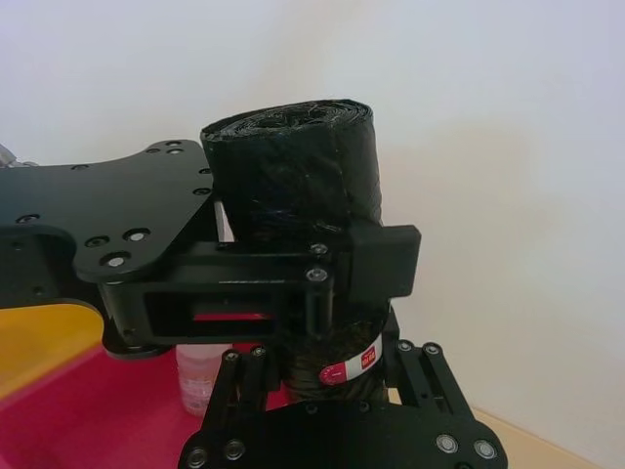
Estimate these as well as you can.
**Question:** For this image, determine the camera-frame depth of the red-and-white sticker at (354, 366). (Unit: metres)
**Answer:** Depth: 0.130 m.

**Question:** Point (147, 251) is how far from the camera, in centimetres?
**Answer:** I'd estimate 9.3 cm.

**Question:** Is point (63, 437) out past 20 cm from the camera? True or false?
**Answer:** True.

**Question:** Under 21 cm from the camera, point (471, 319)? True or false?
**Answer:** False.

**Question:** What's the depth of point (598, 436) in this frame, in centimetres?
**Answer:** Around 28.3 cm.

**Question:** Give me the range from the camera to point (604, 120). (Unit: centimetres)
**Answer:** About 21.6 cm from the camera.

